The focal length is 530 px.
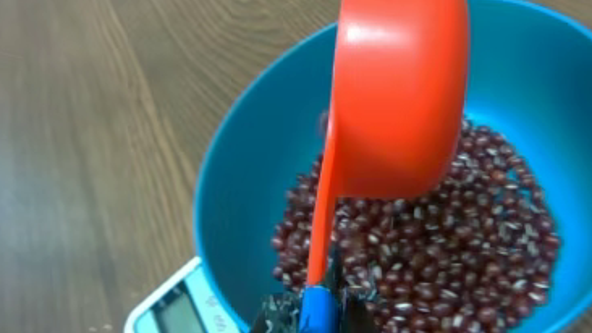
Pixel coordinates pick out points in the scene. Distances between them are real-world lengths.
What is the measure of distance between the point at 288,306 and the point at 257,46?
38.0cm

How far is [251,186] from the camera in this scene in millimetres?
242

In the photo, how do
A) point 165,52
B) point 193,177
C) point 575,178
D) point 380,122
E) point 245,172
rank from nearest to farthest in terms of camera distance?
point 380,122 → point 575,178 → point 245,172 → point 193,177 → point 165,52

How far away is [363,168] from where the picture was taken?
0.128m

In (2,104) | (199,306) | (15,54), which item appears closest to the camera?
(199,306)

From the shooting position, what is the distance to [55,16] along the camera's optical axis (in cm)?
63.3

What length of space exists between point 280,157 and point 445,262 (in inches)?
3.63

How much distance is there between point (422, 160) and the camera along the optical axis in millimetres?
126

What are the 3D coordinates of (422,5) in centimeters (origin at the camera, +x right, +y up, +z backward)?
(3.0, 3.8, -12.0)

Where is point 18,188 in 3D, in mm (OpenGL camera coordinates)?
(-227, -17, -448)

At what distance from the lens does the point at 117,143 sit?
0.435 m

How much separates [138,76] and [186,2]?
10.6cm

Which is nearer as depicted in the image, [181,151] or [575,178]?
[575,178]

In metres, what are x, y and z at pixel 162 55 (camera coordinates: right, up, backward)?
(-0.123, 0.103, -0.489)

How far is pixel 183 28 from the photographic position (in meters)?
0.507

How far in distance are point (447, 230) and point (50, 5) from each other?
2.016 feet

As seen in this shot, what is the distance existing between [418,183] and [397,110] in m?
0.023

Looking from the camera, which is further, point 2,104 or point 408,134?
point 2,104

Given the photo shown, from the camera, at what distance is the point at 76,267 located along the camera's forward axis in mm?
367

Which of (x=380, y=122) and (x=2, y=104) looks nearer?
(x=380, y=122)

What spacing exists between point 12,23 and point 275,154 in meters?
0.567

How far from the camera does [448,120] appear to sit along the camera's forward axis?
12.3cm

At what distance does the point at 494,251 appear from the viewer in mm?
212
